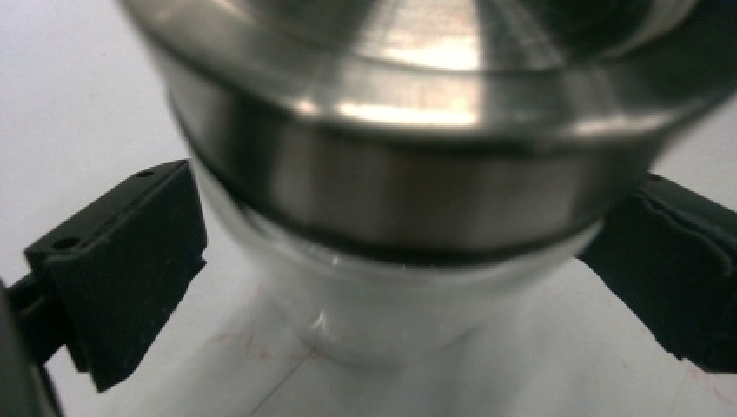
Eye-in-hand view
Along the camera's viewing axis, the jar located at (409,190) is 5.8in out.
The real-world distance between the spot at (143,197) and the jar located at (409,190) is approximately 3.8in.
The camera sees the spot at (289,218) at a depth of 5.5in.
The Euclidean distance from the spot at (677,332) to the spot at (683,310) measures 0.2in.
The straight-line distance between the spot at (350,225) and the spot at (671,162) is 5.6in.
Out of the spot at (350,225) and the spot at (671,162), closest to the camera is the spot at (350,225).
